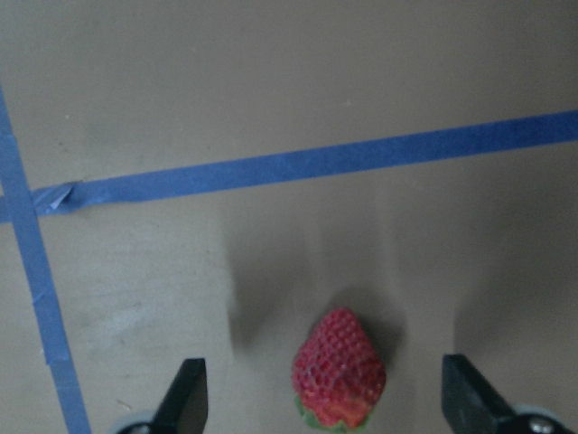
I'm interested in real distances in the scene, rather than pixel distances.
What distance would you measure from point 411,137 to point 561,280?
75 mm

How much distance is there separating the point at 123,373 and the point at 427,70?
0.159 m

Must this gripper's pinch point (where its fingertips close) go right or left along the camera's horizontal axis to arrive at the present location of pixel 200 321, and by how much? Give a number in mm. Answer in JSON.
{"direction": "left", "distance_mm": 47}

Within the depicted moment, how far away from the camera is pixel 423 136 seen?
0.468ft

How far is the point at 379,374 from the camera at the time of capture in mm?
137

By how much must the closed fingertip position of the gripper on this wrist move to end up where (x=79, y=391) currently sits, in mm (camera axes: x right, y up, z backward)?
(-97, -12, -8)

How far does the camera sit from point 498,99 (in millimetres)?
139

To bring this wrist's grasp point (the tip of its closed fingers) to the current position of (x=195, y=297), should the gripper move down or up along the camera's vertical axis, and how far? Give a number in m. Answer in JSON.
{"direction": "up", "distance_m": 0.028}

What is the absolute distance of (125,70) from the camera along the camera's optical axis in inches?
5.63

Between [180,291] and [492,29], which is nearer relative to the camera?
[492,29]

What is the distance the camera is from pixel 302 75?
5.53 inches

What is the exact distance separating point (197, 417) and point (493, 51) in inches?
6.24

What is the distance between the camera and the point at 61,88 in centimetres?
14.5

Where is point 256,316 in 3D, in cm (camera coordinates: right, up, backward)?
(-1.3, -3.7, -15.8)

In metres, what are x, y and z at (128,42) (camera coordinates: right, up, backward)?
(-0.055, 0.059, -0.141)

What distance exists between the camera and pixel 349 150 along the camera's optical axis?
14.5 centimetres

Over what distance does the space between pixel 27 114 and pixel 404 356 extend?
163 millimetres

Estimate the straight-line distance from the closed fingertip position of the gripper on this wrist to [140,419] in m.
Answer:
0.077

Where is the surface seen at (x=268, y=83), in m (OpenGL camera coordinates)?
(-0.007, 0.045, -0.142)

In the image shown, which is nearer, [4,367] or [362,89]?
[362,89]

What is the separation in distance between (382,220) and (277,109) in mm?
53

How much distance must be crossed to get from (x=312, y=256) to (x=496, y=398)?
7.1cm

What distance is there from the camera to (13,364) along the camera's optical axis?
16.7cm

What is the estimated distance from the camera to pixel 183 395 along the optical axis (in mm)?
127
